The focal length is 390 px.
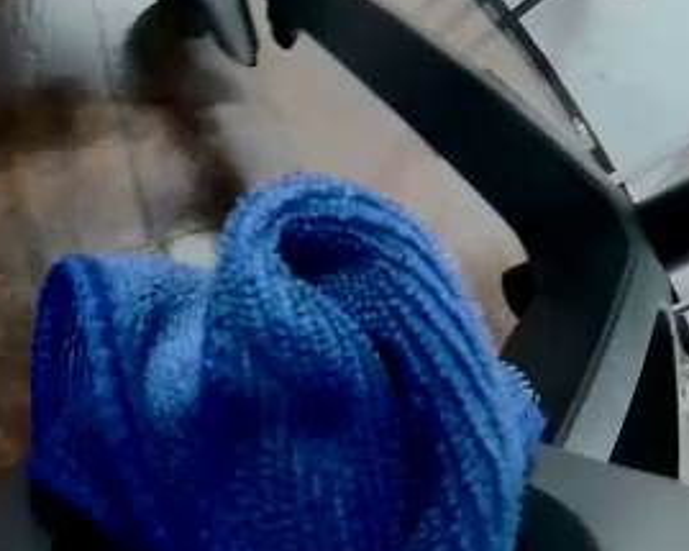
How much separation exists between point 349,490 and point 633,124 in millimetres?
2760

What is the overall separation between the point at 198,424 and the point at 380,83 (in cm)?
19.5

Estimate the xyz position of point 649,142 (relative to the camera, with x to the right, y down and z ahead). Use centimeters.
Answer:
(189.0, -75.6, 193.4)

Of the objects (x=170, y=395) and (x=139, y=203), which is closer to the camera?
(x=170, y=395)

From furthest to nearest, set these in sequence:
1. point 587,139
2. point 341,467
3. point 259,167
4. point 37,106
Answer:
1. point 587,139
2. point 259,167
3. point 37,106
4. point 341,467

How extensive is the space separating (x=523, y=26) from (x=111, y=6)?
268.2cm

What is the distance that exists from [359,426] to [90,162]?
0.190m

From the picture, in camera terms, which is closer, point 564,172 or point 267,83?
point 564,172

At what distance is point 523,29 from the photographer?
2040 millimetres

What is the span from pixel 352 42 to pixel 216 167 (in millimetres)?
111

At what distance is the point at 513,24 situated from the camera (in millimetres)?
1999

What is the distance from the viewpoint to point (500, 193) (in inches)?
8.16

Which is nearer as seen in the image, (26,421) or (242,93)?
(26,421)

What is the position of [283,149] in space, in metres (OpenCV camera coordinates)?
(-0.046, -0.093, 0.273)

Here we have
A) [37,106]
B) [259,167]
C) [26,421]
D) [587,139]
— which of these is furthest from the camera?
[587,139]

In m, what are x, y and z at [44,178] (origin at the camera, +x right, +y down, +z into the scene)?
(-0.145, -0.043, 0.153)

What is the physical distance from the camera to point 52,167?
0.157 meters

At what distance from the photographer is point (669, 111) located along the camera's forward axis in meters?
1.793

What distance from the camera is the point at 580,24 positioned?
1880 mm

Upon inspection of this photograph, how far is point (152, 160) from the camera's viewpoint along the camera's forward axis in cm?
19.6

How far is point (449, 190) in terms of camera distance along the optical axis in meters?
0.425

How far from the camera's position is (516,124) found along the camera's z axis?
7.26 inches

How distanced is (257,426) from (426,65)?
0.192 metres
